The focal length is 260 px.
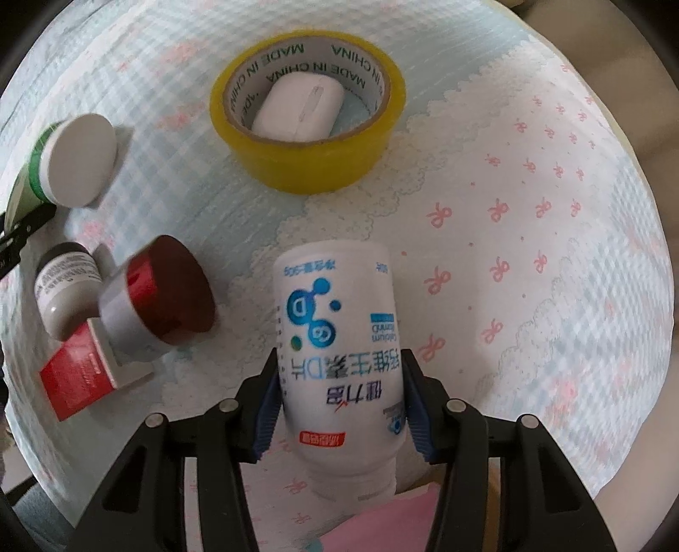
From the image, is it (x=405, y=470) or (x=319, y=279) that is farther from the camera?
(x=405, y=470)

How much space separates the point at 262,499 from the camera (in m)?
0.12

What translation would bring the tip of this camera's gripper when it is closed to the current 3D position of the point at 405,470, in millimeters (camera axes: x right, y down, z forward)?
(41, 82, 4)

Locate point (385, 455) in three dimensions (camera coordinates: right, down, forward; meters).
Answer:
(0.017, 0.062, 0.080)

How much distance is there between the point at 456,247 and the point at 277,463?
0.523 ft

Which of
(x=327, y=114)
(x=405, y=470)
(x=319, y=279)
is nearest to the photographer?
(x=319, y=279)

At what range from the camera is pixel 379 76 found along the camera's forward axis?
0.10 meters

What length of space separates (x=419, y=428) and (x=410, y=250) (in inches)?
3.29

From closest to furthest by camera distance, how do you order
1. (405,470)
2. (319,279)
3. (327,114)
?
(319,279) → (327,114) → (405,470)

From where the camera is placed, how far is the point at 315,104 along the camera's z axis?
10.6cm

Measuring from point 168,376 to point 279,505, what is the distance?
109 millimetres

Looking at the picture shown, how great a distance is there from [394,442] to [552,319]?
134 millimetres

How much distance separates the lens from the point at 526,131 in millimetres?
129

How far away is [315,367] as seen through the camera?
0.273 ft

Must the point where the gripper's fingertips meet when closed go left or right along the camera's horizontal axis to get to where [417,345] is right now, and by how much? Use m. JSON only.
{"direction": "right", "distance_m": 0.039}

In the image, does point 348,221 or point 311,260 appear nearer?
point 311,260

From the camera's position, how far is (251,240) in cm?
12.3

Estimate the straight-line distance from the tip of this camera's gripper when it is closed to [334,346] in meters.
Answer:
0.05

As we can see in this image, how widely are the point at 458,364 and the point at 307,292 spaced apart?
95 millimetres

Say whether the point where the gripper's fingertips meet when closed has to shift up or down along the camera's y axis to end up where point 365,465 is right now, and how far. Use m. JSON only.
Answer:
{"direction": "down", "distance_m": 0.028}

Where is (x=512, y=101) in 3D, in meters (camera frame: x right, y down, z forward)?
(0.134, -0.144, 0.129)

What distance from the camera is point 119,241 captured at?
118 mm

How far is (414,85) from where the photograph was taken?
0.13m

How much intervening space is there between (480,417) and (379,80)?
0.15 m

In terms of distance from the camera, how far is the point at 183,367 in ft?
0.40

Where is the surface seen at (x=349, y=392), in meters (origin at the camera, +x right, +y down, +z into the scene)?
(0.003, 0.035, 0.081)

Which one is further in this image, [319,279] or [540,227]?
[540,227]
